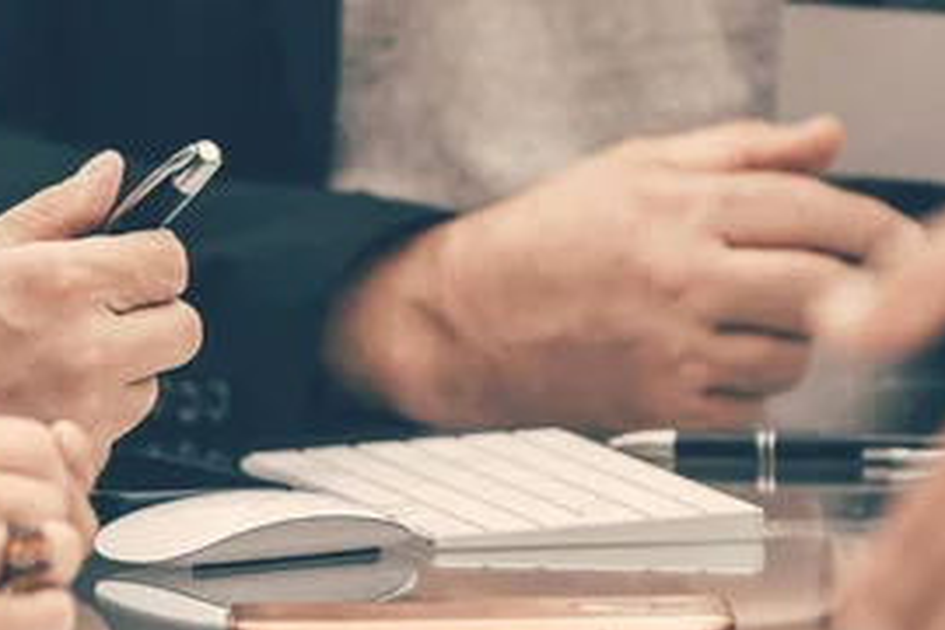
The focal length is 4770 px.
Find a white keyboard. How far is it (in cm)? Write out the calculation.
Location: (516, 495)
Endpoints: (243, 467), (761, 516)
Span in the image = sqrt((761 - 243)^2 + (516 - 467)^2) = 520 px
Actual span ≈ 17.8 cm
Depth = focal length * actual span / span in the image = 4770 * 17.8 / 520 = 163.3 cm
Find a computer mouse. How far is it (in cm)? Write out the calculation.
Location: (246, 530)
Endpoints: (96, 540), (414, 533)
Span in the image = sqrt((414 - 96)^2 + (540 - 533)^2) = 318 px
Actual span ≈ 10.5 cm
Depth = focal length * actual span / span in the image = 4770 * 10.5 / 318 = 157.5 cm
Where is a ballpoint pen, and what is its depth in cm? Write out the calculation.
Location: (782, 449)
Endpoints: (614, 446), (943, 449)
Span in the image = sqrt((943 - 614)^2 + (449 - 446)^2) = 329 px
Actual span ≈ 12.0 cm
Depth = focal length * actual span / span in the image = 4770 * 12.0 / 329 = 174.0 cm
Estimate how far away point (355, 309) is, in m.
1.852
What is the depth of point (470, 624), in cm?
140.7
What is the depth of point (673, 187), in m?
1.785
